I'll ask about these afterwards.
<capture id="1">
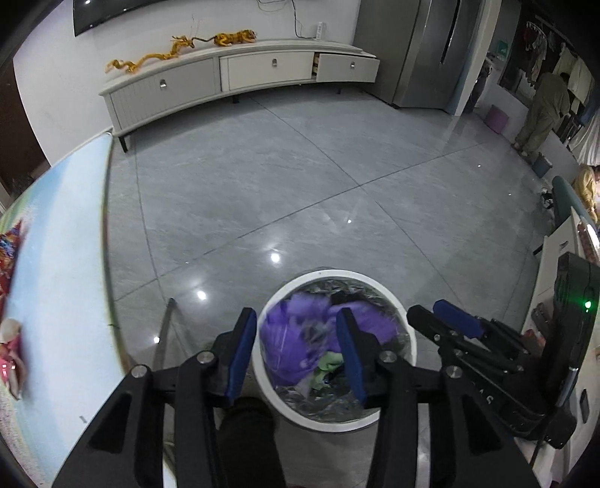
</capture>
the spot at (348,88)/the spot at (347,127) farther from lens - The spot at (348,88).
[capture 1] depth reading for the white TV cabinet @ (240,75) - 96.3 centimetres.
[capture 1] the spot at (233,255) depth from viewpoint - 65.1 centimetres.
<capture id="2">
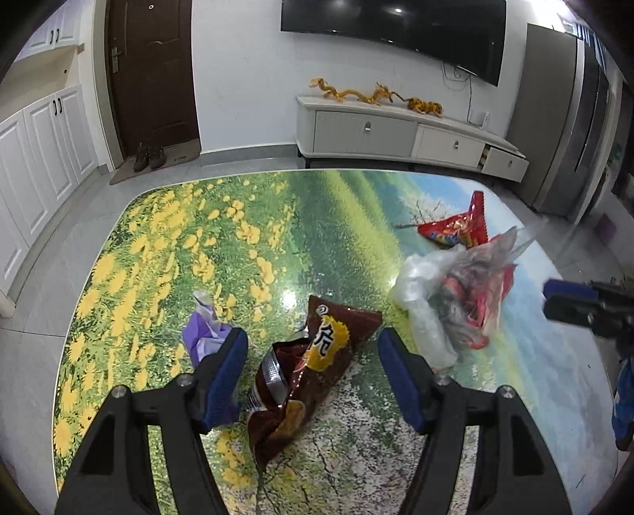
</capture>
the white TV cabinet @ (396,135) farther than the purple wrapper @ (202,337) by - 101.5 centimetres.
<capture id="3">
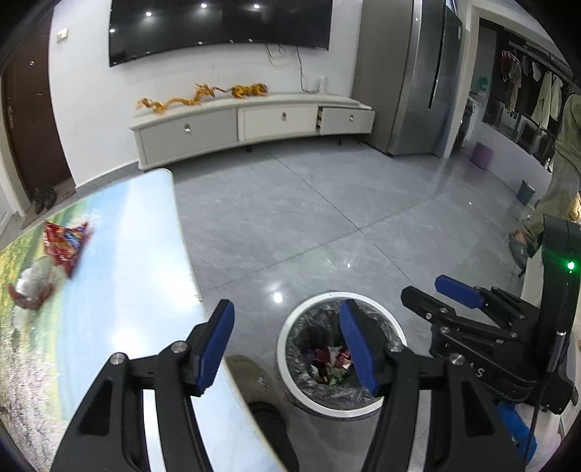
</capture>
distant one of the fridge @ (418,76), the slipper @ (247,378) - The fridge.
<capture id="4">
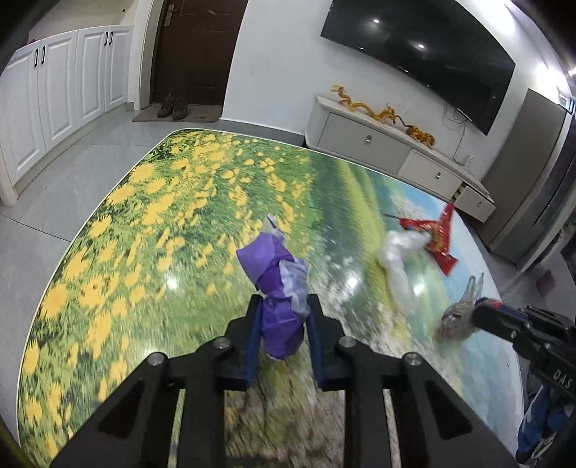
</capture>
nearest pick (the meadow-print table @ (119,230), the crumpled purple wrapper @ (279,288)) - The crumpled purple wrapper.
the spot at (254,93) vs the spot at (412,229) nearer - The spot at (412,229).
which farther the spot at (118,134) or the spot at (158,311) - The spot at (118,134).
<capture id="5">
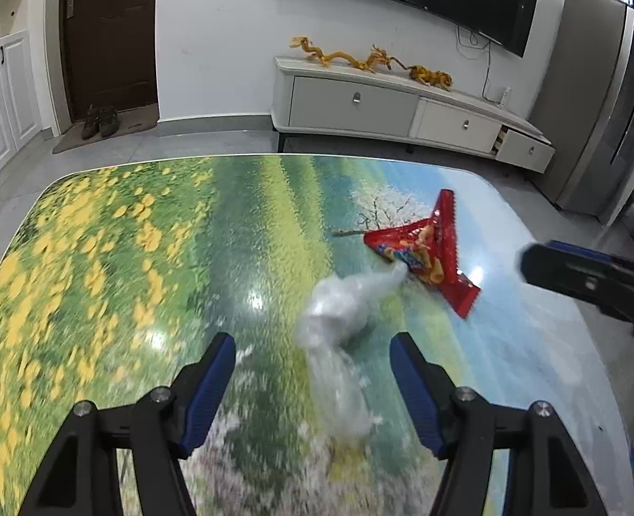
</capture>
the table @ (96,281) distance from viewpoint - 16.3 centimetres.
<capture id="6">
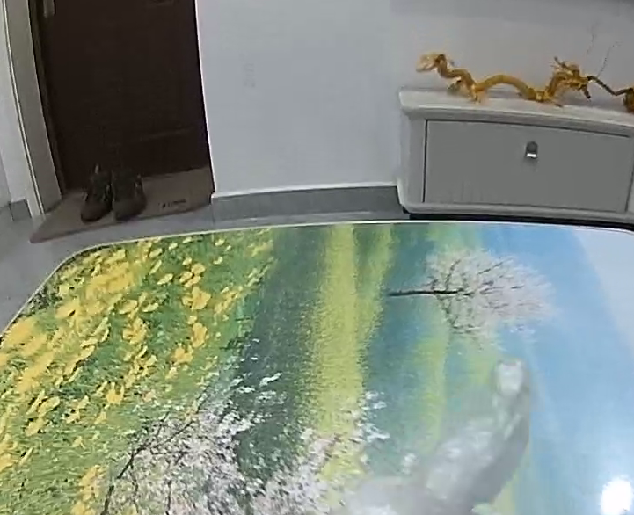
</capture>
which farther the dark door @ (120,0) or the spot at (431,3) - The dark door @ (120,0).
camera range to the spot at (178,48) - 215.1 centimetres.
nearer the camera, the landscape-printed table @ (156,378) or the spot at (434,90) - The landscape-printed table @ (156,378).
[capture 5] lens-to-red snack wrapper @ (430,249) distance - 17.6 centimetres.
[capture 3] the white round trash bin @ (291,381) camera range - 30.7 centimetres.
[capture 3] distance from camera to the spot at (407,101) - 128.8 centimetres.
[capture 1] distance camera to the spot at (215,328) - 53.8 centimetres.
